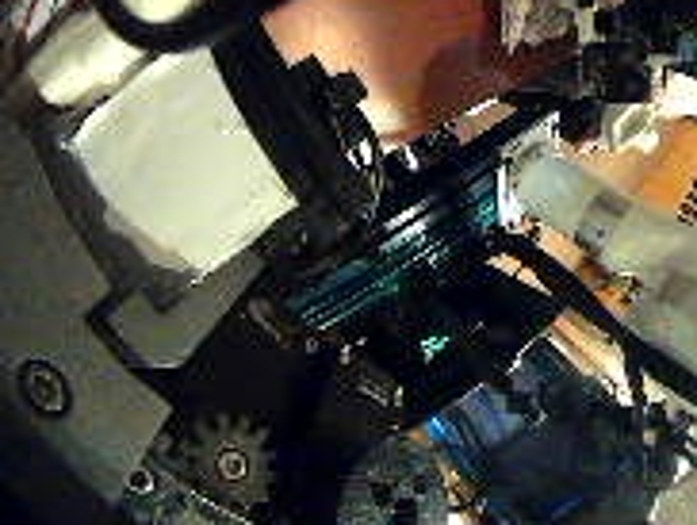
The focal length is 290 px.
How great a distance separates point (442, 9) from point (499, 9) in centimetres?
5.8

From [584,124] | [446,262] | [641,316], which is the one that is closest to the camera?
[641,316]

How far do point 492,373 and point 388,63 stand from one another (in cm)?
33.8

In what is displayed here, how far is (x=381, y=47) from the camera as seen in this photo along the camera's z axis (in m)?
0.139

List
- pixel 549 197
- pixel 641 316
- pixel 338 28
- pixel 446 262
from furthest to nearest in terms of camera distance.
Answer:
pixel 446 262 > pixel 549 197 > pixel 641 316 > pixel 338 28

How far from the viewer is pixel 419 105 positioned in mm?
178

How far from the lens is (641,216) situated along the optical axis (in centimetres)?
22.8

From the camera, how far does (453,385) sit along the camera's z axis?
1.266 feet

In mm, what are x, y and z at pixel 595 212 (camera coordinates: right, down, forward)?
(287, -32, 268)

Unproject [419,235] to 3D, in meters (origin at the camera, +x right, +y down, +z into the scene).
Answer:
(0.089, -0.031, 0.370)

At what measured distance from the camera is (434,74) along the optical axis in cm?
16.3

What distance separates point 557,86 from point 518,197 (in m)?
0.457

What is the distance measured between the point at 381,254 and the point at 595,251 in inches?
10.41

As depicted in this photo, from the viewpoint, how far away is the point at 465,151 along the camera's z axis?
331 millimetres

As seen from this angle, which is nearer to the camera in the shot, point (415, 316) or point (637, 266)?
point (637, 266)

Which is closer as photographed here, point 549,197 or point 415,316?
point 549,197

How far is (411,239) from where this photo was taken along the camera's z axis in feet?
1.216

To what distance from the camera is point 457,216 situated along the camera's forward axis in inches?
14.78

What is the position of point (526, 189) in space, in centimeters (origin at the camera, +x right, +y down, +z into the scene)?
(24.0, -8.3, 34.2)

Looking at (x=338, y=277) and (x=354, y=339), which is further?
(x=354, y=339)

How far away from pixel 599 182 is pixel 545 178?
0.237ft

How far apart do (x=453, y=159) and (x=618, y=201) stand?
21.5cm

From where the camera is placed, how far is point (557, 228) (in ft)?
1.068
